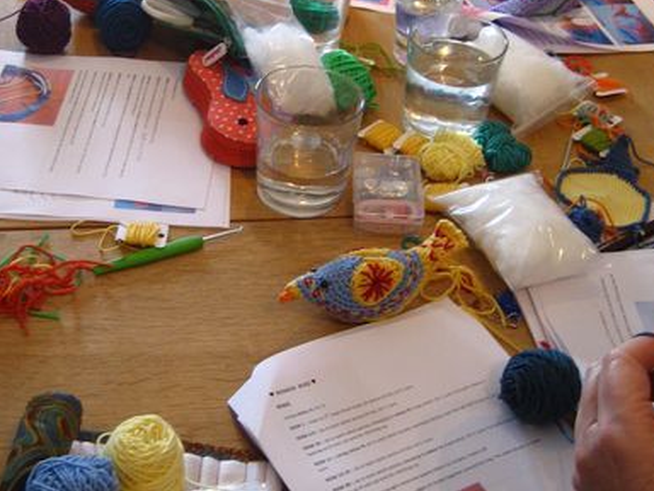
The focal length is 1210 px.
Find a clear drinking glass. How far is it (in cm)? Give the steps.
Position in the image: (305, 138)
Edge pixels: (297, 215), (314, 67)
Size in the image = sqrt((314 - 297)^2 + (215 - 67)^2) = 149 px
Physical size ≈ 10.8 cm
Depth = focal length * physical size / size in the image = 1210 * 10.8 / 149 = 87.7 cm
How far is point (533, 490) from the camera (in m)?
0.72
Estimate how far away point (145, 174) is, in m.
0.89
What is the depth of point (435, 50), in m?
0.92
